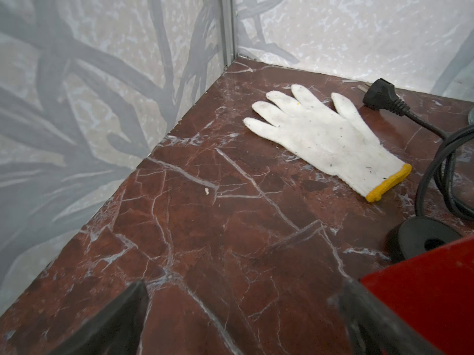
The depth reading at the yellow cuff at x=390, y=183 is 21 cm.
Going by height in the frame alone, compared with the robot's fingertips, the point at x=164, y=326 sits lower.
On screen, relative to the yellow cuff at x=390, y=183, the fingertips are lower.
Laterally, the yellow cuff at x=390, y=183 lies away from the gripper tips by 16 cm to the right.
